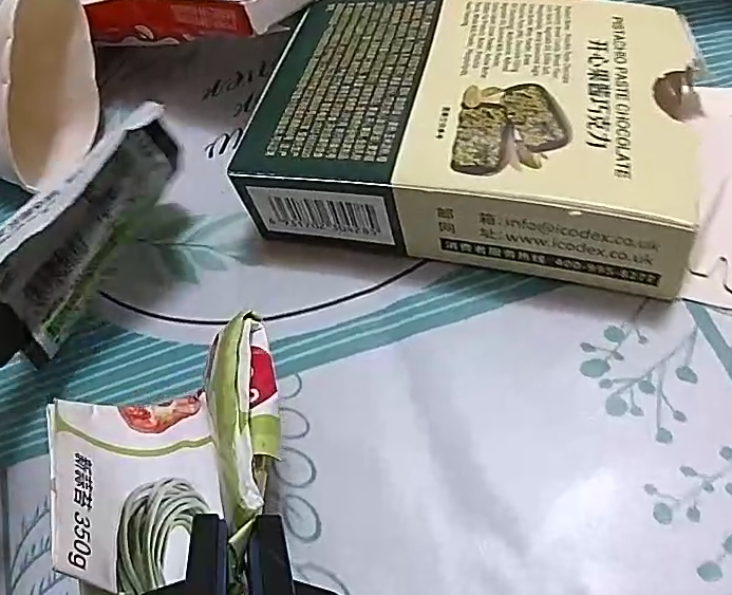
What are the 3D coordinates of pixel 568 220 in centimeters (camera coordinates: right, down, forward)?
(4.8, -1.9, 14.9)

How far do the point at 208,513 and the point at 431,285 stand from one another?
83 mm

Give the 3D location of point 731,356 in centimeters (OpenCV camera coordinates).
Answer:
(9.3, 1.1, 14.6)

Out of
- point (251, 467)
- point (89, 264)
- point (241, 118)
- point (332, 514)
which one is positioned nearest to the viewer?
point (251, 467)

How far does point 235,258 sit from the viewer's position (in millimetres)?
190

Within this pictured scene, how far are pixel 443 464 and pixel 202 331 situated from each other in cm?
7.7

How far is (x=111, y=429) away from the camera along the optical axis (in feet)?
0.44

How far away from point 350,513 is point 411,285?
0.06 meters

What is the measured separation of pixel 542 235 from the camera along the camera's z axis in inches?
6.15

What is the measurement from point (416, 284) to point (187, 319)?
66 millimetres

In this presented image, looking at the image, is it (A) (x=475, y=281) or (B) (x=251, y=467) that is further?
(A) (x=475, y=281)

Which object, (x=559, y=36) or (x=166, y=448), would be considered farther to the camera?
(x=559, y=36)

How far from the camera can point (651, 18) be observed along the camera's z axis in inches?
6.69

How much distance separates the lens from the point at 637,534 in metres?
0.13

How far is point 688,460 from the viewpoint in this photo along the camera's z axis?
0.14 m

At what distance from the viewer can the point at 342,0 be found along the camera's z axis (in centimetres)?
20.4

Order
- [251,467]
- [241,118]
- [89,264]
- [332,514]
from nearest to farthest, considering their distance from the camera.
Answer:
[251,467] → [332,514] → [89,264] → [241,118]

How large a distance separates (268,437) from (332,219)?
6.8cm

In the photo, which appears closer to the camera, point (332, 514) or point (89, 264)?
point (332, 514)

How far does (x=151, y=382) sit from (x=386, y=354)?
6.5cm

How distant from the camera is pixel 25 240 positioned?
14.8 cm

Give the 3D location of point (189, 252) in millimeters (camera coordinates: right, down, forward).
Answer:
(-54, -14, 195)

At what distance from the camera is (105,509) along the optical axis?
0.12 meters
